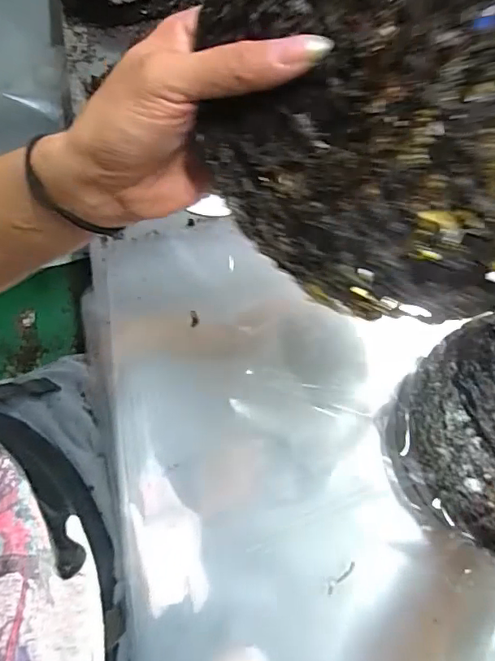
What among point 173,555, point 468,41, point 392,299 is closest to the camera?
point 468,41

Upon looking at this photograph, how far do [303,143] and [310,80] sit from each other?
0.028m

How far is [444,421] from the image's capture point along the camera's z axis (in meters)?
0.426

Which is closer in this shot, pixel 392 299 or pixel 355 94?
pixel 355 94

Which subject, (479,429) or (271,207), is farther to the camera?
(479,429)

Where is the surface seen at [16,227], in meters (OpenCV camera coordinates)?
(-0.126, -0.060, 0.281)

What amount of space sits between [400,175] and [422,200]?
1.5 centimetres

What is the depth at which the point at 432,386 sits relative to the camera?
43.1 cm

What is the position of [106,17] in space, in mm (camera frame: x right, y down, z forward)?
(-179, -398, 582)

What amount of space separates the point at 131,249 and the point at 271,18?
36.2 centimetres

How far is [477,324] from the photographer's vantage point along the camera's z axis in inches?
15.73

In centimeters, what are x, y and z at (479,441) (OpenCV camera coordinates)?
(20.0, 9.1, 41.6)

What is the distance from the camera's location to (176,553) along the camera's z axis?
1.779 ft

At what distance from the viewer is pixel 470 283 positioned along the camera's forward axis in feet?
0.692

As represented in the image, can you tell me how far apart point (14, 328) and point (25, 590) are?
3.309 ft

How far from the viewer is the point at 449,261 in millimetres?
209

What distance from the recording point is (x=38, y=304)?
119.2 cm

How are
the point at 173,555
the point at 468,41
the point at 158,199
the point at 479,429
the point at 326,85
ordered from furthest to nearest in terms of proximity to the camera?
the point at 173,555 → the point at 479,429 → the point at 158,199 → the point at 326,85 → the point at 468,41

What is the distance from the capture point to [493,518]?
0.401m

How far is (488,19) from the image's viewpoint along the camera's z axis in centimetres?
16.6

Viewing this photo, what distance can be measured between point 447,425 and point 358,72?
329 millimetres

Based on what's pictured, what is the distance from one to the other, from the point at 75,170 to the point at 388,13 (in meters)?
0.158

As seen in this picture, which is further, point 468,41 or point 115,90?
point 115,90
